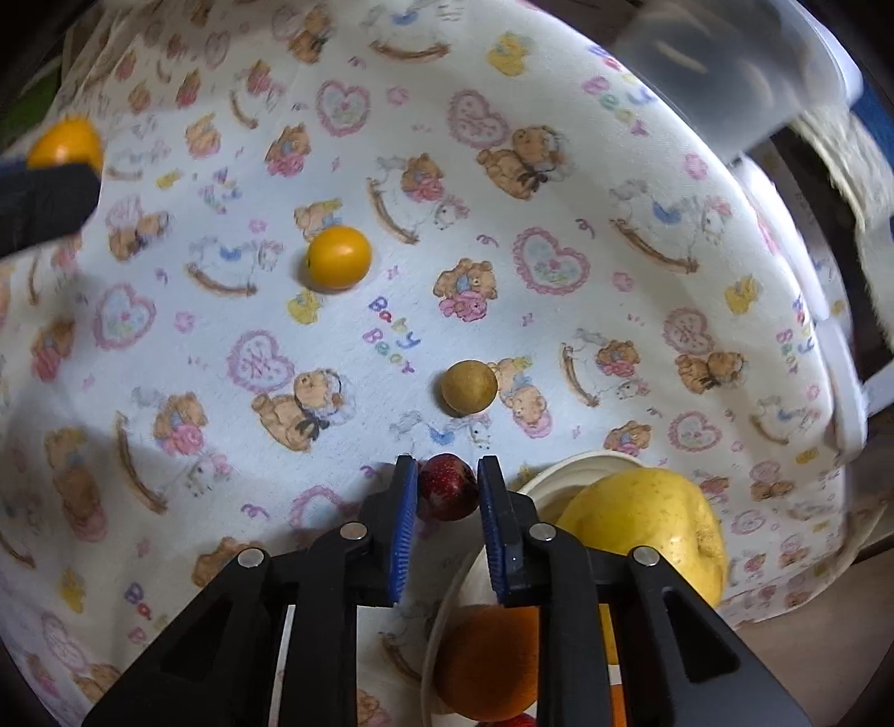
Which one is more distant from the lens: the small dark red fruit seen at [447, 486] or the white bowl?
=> white bowl
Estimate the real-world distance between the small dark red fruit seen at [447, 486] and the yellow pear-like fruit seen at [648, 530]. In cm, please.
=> 7.1
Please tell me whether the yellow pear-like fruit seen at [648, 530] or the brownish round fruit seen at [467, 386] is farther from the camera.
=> brownish round fruit
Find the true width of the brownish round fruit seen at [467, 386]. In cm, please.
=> 2.4
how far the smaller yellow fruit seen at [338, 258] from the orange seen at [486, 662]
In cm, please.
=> 16.2
